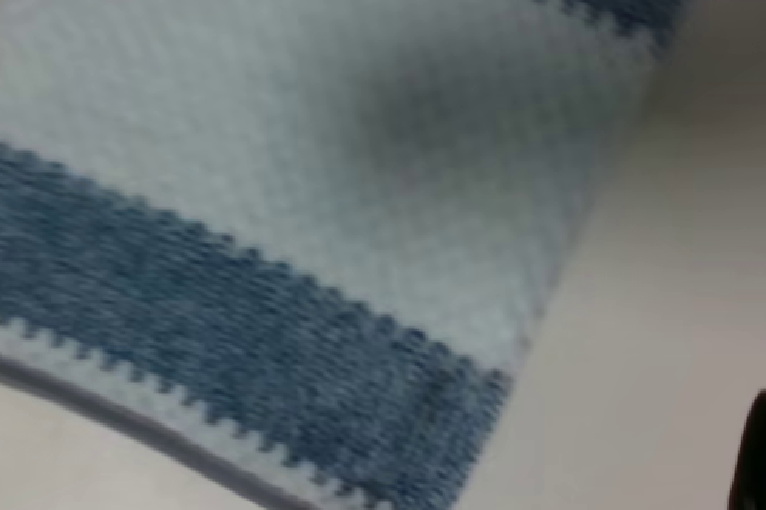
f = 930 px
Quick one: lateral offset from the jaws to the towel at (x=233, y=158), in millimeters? Left by 22 mm.
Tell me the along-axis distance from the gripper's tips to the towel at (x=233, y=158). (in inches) 5.4 in.
